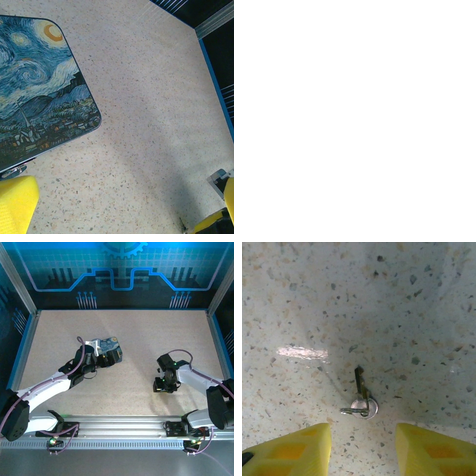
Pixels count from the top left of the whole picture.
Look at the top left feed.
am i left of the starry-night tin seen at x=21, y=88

nope

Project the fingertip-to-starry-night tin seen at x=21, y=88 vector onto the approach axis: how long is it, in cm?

The remaining forward travel before the fingers are even with the starry-night tin seen at x=21, y=88 is 8.4 centimeters.

